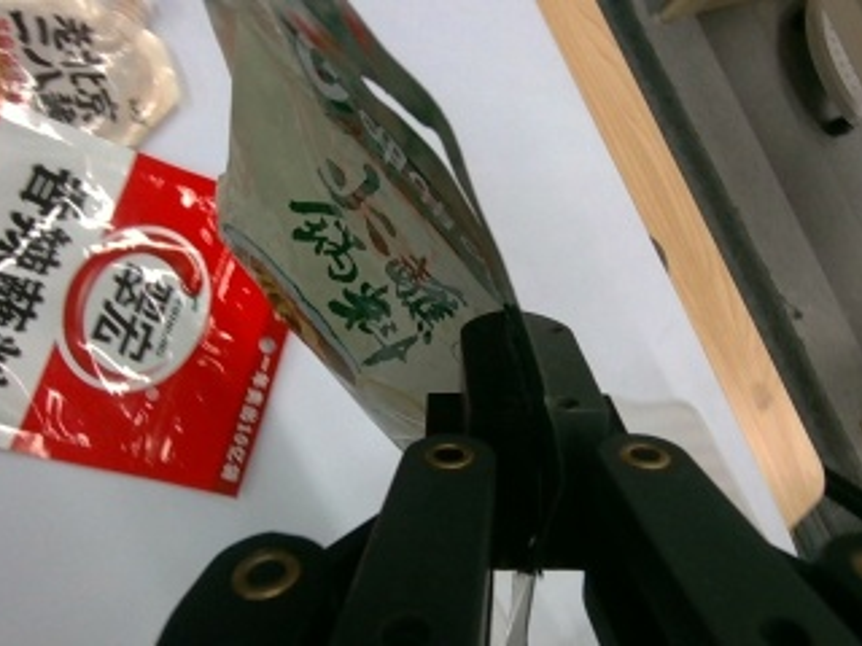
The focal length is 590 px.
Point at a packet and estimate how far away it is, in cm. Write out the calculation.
Pixel: (90, 332)
Endpoints: (23, 451), (101, 140)
Size in the image = sqrt((101 - 23)^2 + (451 - 140)^2) = 321 px
Physical size: about 15.6 cm
Depth = focal length * physical size / size in the image = 590 * 15.6 / 321 = 28.7 cm
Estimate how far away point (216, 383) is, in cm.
29.8
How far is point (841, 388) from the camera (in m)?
1.45
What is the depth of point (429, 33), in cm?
40.5
